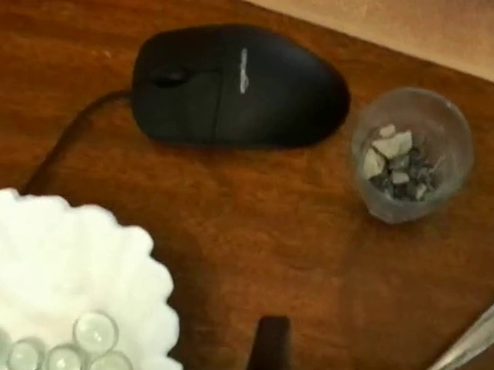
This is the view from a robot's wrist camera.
direction to move the black mouse to reach the white fluted bowl located at [14, 262], left or right: left
Toward the black mouse, the white fluted bowl located at [14, 262] must move in the image in this vertical direction: up.
